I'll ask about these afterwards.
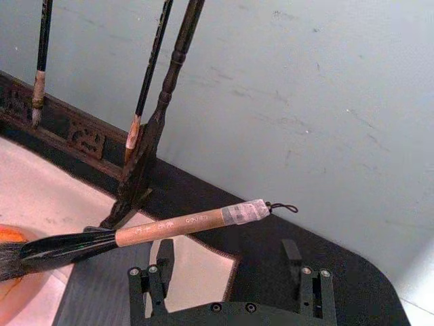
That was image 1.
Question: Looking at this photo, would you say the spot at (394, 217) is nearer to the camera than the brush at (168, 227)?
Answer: no

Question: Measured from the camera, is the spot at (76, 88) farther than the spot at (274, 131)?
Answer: yes

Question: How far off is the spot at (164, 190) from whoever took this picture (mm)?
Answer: 413 mm

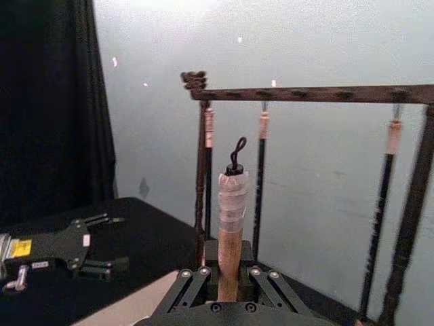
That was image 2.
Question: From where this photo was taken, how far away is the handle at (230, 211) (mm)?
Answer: 123 mm

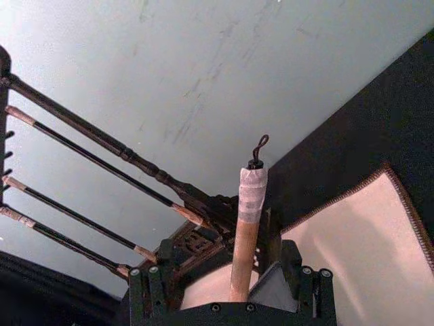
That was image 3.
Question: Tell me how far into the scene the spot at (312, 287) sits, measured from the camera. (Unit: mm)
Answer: 130 mm

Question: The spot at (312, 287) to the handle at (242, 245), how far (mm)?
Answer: 47 mm

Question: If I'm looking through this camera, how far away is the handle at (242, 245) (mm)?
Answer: 164 mm

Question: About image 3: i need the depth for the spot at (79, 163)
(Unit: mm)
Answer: 556 mm

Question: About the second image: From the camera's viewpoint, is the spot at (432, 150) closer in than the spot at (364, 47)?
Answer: yes

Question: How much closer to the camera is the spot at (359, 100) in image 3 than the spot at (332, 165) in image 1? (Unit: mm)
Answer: 85 mm

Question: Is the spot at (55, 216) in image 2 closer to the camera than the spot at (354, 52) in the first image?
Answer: no

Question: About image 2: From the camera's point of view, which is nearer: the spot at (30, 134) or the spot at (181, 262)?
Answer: the spot at (181, 262)

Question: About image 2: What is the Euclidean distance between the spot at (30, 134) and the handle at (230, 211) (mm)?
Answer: 937 mm

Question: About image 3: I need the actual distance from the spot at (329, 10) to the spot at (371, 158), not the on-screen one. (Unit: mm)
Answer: 174 mm

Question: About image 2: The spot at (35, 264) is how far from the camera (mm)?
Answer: 343 mm

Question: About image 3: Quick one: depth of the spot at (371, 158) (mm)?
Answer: 264 mm

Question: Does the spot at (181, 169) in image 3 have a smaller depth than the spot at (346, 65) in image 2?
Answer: no

